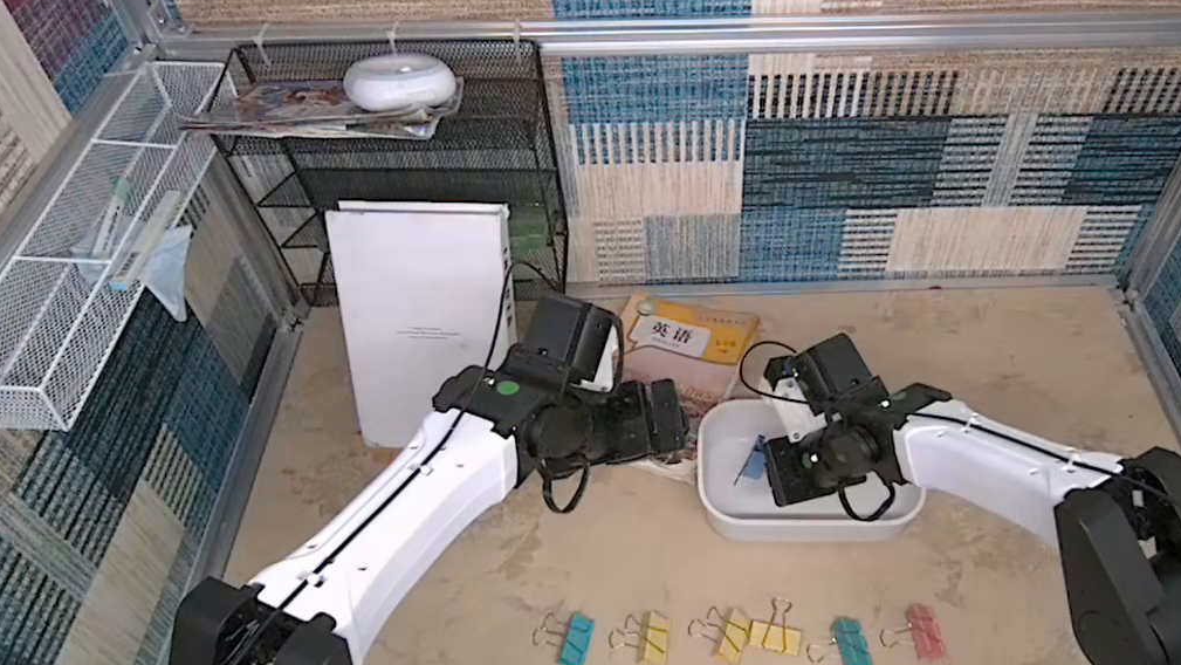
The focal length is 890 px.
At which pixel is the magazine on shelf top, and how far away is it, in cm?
(322, 108), 92.0 cm
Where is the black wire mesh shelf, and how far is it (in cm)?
(494, 148), 110.0 cm
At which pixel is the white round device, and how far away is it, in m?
(395, 82), 0.879 m
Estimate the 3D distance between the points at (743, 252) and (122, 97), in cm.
73.8
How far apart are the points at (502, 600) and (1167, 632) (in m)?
0.643
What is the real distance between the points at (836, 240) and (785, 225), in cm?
7.8
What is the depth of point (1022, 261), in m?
1.257
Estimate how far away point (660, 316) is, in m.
1.185
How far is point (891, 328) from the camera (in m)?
1.188
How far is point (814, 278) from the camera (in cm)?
126.5
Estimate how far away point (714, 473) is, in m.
1.033
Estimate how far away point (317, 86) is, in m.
0.960
